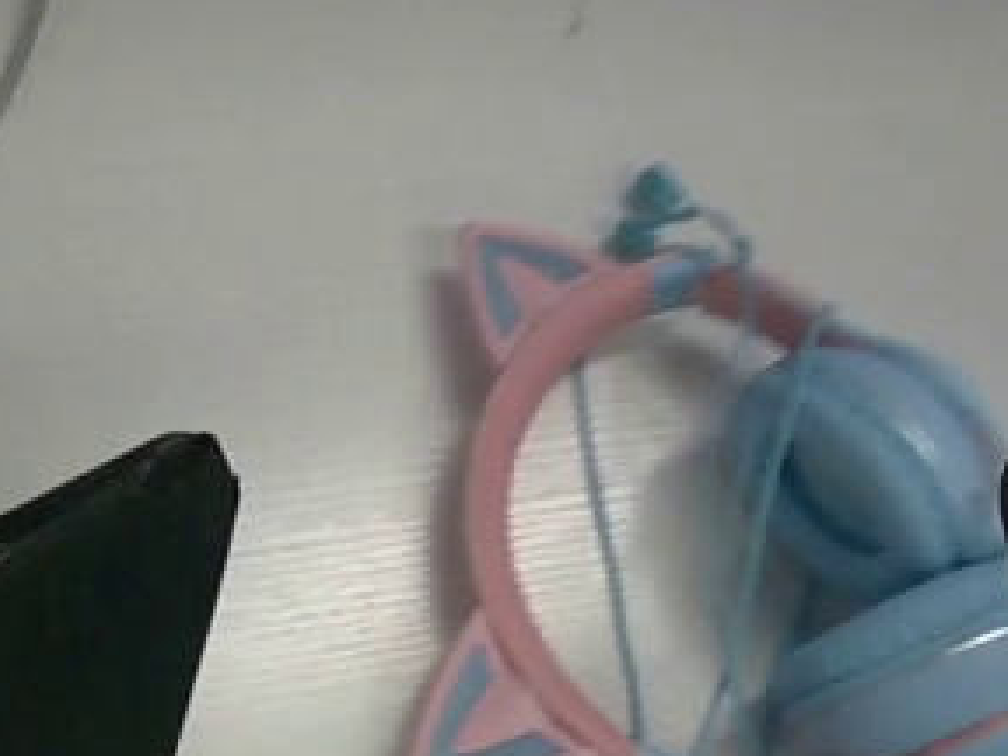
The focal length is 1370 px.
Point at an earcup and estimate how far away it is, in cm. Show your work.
Pixel: (922, 666)
Edges: (874, 607), (932, 743)
Apparent size = sqrt((932 - 874)^2 + (743 - 607)^2) = 148 px
Real size ≈ 3.8 cm
Depth = focal length * real size / apparent size = 1370 * 3.8 / 148 = 35.2 cm
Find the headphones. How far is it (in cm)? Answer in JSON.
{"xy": [869, 449], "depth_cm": 38.6}
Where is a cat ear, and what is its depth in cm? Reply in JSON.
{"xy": [488, 736], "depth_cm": 36.5}
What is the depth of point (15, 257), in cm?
39.3
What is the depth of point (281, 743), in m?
0.362
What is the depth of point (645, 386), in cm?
45.1
